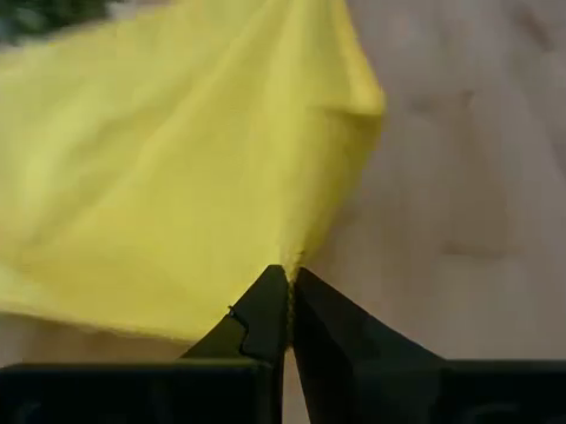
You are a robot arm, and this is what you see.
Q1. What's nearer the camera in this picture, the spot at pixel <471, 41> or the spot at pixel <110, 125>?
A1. Pretty sure it's the spot at pixel <110, 125>.

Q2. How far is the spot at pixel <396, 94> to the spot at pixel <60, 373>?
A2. It's about 34.2 cm.

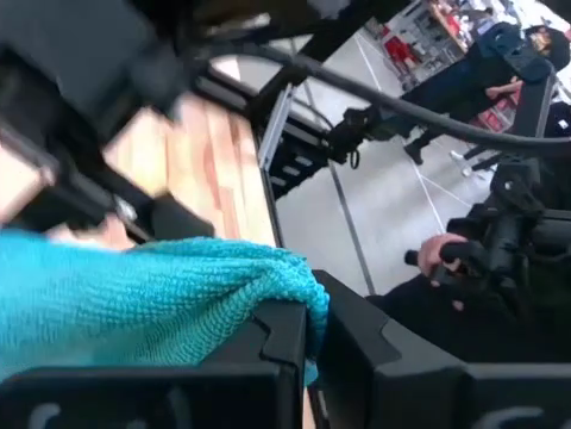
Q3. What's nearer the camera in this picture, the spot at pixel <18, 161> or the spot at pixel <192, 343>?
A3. Pretty sure it's the spot at pixel <192, 343>.

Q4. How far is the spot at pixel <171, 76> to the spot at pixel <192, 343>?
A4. It's about 8.2 cm.

